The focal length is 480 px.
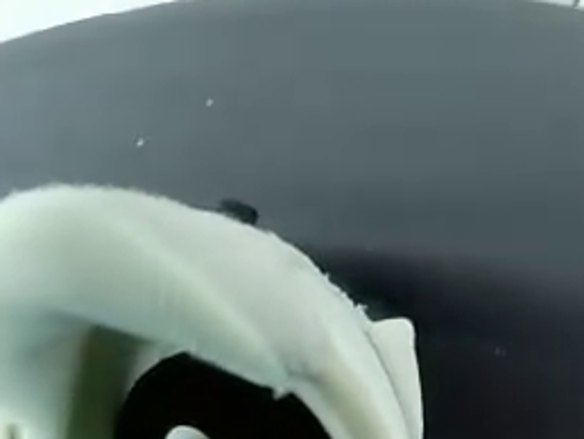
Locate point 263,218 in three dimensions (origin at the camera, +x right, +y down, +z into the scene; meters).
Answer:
(-0.010, 0.000, 0.162)

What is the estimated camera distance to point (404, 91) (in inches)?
6.75

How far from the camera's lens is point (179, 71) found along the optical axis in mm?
192

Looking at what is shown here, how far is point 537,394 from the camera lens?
0.128 meters

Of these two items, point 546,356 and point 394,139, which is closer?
point 546,356

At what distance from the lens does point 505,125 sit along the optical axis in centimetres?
16.1

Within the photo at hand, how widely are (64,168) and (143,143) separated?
0.125 ft

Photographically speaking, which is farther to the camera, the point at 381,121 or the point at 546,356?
the point at 381,121

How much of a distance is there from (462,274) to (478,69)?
82 millimetres

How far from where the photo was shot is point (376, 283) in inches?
5.84

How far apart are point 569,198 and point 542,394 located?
0.067 metres

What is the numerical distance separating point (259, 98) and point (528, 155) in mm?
102

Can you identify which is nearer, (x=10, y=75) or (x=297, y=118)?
(x=297, y=118)

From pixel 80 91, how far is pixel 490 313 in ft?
0.626

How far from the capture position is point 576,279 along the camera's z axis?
0.139 metres

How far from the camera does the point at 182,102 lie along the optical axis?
185 mm

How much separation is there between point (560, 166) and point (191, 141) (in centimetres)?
13.8

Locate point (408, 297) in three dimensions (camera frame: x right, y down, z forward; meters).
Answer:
(0.037, 0.024, 0.145)

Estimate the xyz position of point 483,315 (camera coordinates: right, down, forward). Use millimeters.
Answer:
(61, 28, 140)

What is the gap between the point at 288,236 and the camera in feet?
0.519

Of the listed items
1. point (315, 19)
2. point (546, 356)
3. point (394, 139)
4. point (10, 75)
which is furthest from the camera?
point (10, 75)

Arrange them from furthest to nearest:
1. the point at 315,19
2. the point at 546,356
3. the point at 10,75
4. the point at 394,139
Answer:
the point at 10,75, the point at 315,19, the point at 394,139, the point at 546,356

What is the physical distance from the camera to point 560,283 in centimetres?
13.9
